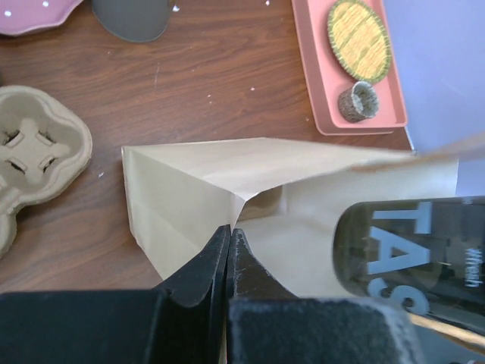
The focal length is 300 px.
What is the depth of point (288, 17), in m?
0.558
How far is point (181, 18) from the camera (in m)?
0.453
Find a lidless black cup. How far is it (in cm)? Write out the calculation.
Location: (410, 253)
Opposite edges: (409, 200), (409, 312)
Span in pixels = 312 - 200 = 112 px
Physical span ~ 6.6 cm
Distance = focal length * physical span / span in pixels = 300 * 6.6 / 112 = 17.7 cm
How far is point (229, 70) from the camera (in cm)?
48.3
